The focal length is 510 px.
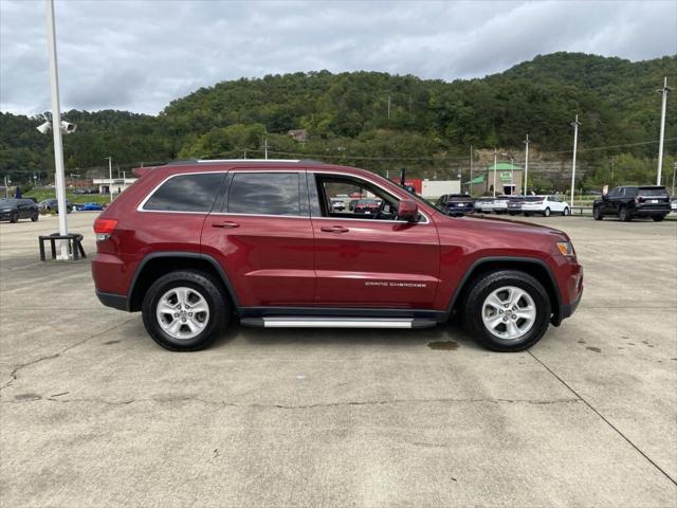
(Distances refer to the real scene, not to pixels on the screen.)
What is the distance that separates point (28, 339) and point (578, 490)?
17.5 feet

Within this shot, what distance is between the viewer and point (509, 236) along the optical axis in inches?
191

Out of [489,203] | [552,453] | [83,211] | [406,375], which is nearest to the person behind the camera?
[552,453]

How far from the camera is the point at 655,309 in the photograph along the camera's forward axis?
6754 millimetres

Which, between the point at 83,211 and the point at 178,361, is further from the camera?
the point at 83,211

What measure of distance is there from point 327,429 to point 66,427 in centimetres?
174

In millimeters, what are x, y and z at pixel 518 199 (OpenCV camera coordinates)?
(12591, -3803, 35719)

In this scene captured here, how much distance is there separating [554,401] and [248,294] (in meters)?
2.76

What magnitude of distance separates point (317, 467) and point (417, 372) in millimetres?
1695

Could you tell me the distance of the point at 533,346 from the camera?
5125 mm

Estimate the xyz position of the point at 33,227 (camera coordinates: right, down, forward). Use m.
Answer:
(-15.11, -1.34, 25.33)

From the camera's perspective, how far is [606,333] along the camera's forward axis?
222 inches

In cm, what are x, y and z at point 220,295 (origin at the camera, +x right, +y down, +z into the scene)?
(-112, 40, 484)

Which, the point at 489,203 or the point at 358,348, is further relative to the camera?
the point at 489,203

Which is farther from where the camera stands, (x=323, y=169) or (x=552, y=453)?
(x=323, y=169)

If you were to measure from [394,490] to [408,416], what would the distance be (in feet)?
2.88

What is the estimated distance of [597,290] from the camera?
8047mm

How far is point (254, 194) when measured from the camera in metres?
4.96

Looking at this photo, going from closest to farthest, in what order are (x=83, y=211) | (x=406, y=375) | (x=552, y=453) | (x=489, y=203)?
(x=552, y=453), (x=406, y=375), (x=489, y=203), (x=83, y=211)

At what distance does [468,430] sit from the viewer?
336 centimetres

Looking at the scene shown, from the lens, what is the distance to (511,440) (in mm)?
3227

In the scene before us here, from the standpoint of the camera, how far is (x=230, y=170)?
503cm

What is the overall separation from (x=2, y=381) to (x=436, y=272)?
383cm
